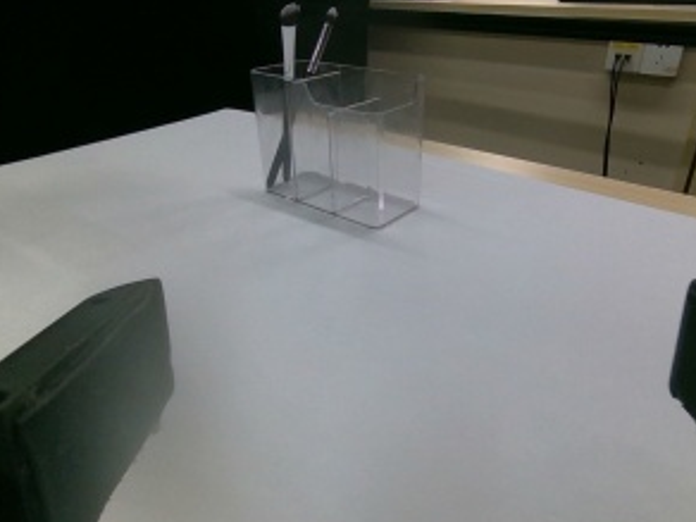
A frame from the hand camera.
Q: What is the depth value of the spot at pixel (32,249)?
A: The depth is 373 mm.
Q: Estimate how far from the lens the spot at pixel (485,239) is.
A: It's roughly 362 mm from the lens.
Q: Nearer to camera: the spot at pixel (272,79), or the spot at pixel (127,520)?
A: The spot at pixel (127,520) is the nearer one.
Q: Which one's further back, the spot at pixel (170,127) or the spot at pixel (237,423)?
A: I think the spot at pixel (170,127).
